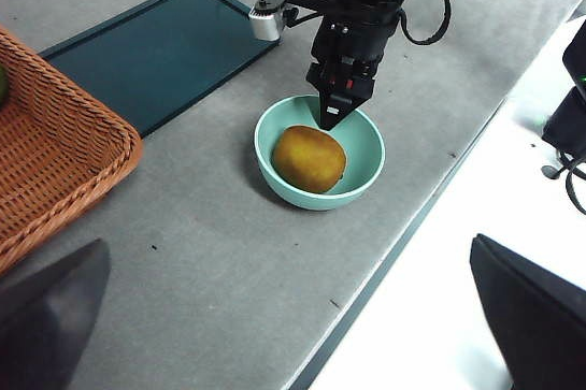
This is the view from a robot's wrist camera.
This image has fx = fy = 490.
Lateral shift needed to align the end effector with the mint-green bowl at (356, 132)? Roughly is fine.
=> 0.06m right
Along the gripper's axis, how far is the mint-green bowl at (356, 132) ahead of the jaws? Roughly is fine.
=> 0.34m
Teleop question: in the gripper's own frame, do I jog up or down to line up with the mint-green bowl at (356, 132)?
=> down
